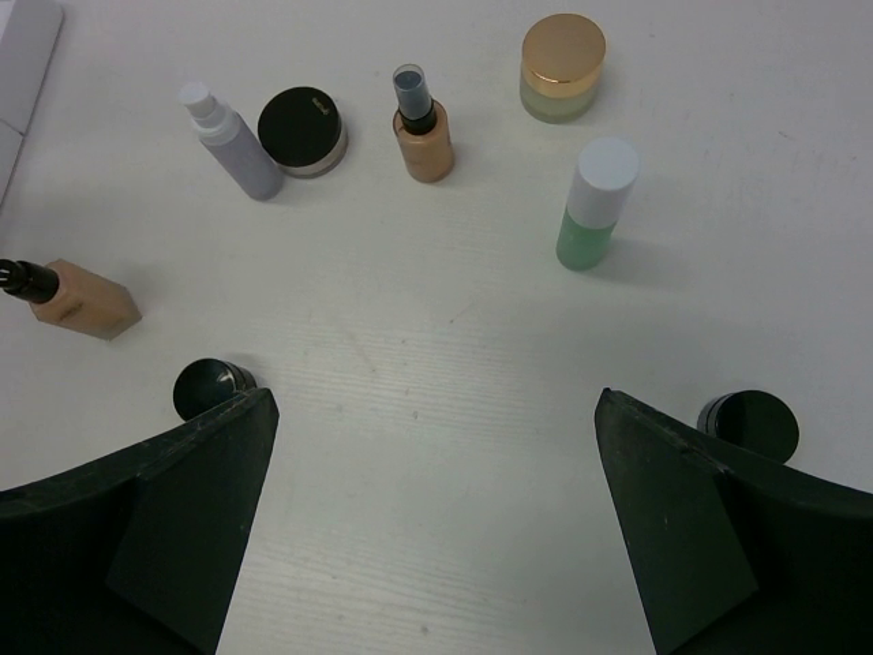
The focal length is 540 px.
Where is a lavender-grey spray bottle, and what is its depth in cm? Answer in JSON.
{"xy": [232, 139], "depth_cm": 34.1}
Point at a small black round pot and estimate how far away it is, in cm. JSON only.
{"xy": [208, 386], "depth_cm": 34.8}
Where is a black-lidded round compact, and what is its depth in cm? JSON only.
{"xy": [303, 131], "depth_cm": 39.0}
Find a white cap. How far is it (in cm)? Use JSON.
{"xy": [596, 204], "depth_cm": 27.2}
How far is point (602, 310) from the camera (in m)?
0.36
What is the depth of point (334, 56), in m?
0.43
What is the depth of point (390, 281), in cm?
38.2
